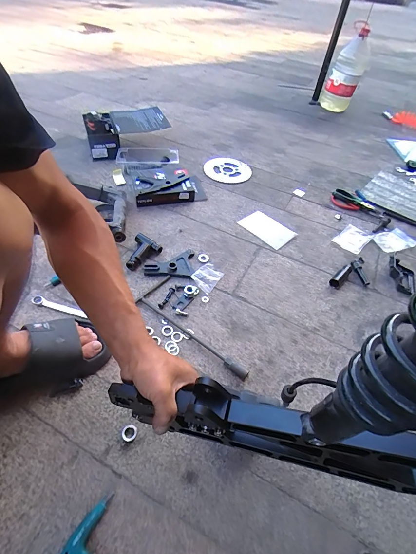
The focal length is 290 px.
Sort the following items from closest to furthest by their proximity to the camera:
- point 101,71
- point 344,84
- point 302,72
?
point 344,84, point 101,71, point 302,72

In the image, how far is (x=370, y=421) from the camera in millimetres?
168

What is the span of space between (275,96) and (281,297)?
143.1cm

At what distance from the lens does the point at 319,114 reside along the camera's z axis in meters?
1.438

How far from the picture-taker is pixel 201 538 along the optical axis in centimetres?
40.0

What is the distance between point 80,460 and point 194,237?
54.1cm

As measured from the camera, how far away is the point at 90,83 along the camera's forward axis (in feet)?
4.670

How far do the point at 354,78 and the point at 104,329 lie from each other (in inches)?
65.68

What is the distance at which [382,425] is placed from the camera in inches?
6.46

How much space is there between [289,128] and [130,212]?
88.4 cm

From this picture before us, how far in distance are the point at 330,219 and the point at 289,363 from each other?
0.518 metres

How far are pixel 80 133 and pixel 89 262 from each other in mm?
986

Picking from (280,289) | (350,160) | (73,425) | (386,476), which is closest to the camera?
(386,476)

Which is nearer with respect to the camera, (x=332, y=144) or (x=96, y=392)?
(x=96, y=392)

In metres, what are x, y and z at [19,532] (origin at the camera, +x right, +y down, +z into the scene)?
(-0.255, 0.347, 0.392)

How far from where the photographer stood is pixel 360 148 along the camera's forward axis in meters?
1.239

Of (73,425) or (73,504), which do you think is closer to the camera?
(73,504)

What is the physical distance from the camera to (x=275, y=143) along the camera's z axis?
119.9 cm

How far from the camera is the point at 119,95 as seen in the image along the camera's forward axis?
54.06 inches

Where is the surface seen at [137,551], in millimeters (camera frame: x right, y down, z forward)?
(-95, 367, 387)

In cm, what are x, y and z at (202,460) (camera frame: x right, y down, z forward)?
(-0.8, 28.9, 45.6)

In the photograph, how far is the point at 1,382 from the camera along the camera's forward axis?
0.494m

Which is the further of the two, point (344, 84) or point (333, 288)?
point (344, 84)
